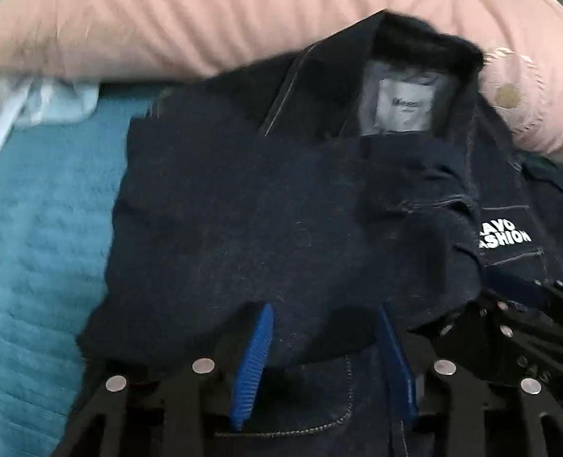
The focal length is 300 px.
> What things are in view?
Dark denim garment, pink cushion, blue bedding, gripper fingers
> What is the distance between the camera and the pink pillow near (250, 1) (centimetres)? Use a full sentence.
The estimated depth of the pink pillow near (250, 1) from the camera is 18.8 cm.
> Estimate the real-world distance between the pink pillow near (250, 1) and the spot at pixel (550, 235). Measure in centimetres. Use a full sentence.
Between the pink pillow near (250, 1) and the spot at pixel (550, 235), the distance is 39.2 cm.
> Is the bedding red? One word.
No
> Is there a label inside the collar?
Yes, there is a pale label inside the collar.
